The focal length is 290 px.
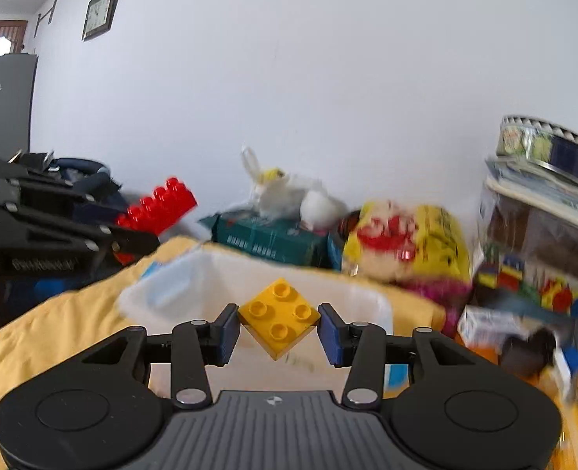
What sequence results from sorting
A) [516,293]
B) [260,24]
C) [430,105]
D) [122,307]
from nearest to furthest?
1. [122,307]
2. [516,293]
3. [430,105]
4. [260,24]

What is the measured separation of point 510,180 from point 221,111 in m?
0.766

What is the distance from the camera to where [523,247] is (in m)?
0.390

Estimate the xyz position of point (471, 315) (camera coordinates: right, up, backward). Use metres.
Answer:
(0.261, -0.112, -0.345)

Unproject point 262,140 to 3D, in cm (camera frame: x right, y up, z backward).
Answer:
(-7.4, 26.6, -78.8)

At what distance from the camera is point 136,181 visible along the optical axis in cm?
102.7

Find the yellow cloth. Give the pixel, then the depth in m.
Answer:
(47, 332), 0.308 m

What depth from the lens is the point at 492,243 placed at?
0.414m

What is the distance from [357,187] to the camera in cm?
71.8

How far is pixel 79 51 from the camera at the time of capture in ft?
3.288

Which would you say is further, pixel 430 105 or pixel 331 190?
pixel 331 190

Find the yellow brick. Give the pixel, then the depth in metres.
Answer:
[278,316], 0.127 metres

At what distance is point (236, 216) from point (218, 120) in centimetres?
33.5

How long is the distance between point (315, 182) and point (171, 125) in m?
0.564

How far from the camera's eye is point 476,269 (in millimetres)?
398

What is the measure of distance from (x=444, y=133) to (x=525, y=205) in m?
0.301

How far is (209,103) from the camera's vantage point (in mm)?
816

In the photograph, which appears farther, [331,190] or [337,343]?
[331,190]

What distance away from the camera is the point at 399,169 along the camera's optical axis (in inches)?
26.03
